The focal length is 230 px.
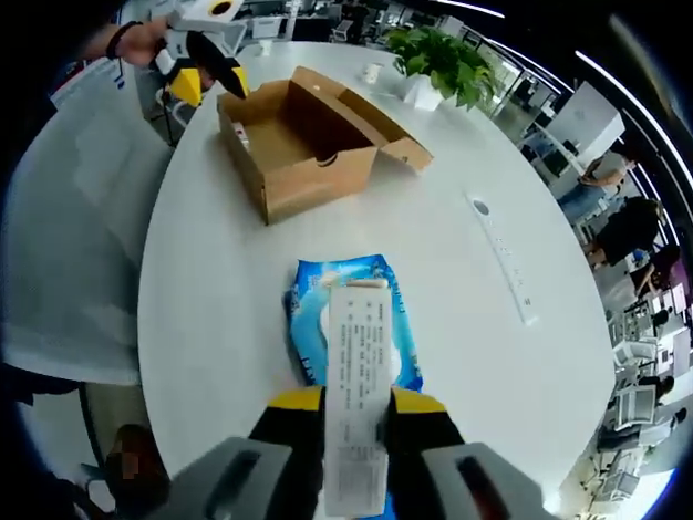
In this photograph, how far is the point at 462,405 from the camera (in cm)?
22.8

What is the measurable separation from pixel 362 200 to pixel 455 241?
0.165 meters

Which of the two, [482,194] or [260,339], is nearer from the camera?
[260,339]

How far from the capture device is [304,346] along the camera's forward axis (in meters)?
0.204

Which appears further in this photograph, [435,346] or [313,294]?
[435,346]

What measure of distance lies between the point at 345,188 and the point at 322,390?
0.281m

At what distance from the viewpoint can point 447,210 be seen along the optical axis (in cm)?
38.7

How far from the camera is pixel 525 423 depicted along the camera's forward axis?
0.221 meters

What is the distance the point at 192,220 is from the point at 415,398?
33.1 centimetres

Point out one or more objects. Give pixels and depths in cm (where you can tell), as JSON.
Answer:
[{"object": "bench", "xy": [214, 293], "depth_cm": 23.5}, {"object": "potted plant", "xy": [441, 61]}, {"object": "open shoe box", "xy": [297, 143], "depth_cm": 38.3}]

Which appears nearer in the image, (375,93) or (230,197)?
(230,197)

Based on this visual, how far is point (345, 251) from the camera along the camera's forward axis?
0.299 meters

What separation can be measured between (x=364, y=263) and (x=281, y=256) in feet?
0.335

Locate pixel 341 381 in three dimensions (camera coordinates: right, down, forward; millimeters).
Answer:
(-2, 48, 84)

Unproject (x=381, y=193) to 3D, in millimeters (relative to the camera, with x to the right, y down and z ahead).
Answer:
(56, -110, 367)

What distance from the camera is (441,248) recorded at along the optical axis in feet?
1.111

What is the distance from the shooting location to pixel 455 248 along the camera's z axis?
0.347 meters

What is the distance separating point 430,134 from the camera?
1.741 feet
